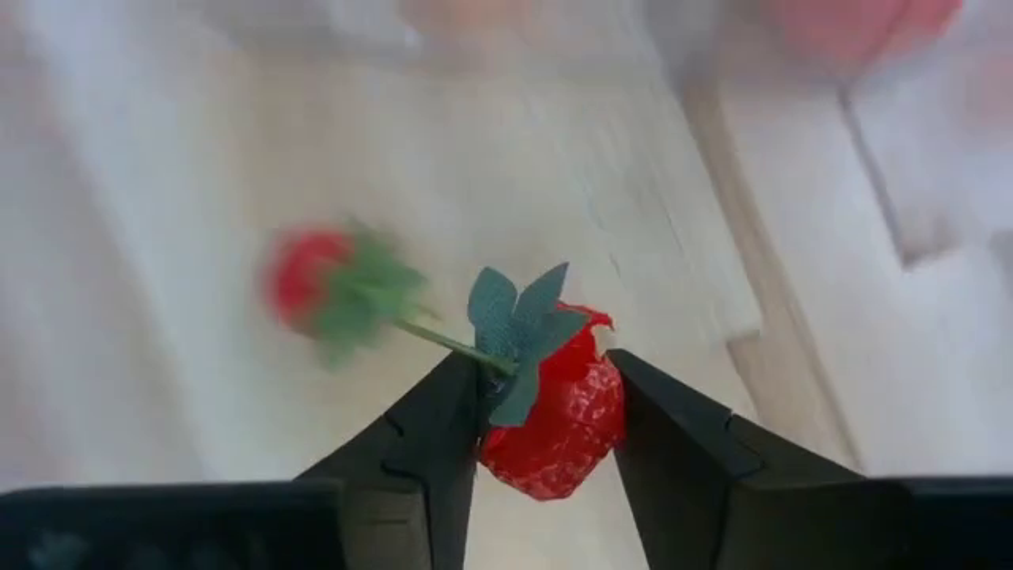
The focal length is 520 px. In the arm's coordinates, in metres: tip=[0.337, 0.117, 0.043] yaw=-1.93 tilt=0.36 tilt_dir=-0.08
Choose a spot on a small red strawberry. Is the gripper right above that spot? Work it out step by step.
Small red strawberry: pixel (554, 428)
Going straight down, the gripper lands at: (556, 372)
Gap right in the picture ≈ 0.000 m
Gap up in the picture ≈ -0.004 m
Picture right, in the arm's axes = (cos(yaw), sin(yaw)) = (cos(-1.93), sin(-1.93)) = (-0.352, -0.936)
Picture up, in the arm's axes = (-sin(yaw), cos(yaw)) = (0.936, -0.352)
Move = gap right · picture right + gap up · picture up = 0.000 · (-0.352, -0.936) + (-0.004) · (0.936, -0.352) = (-0.004, 0.001) m
Target = tip + move = (0.337, 0.117) + (-0.004, 0.001) = (0.333, 0.118) m
Distance to move = √((-0.004)² + 0.001²) = 0.004 m
Lined up (within 0.02 m)? 0.004 < 0.02, so yes
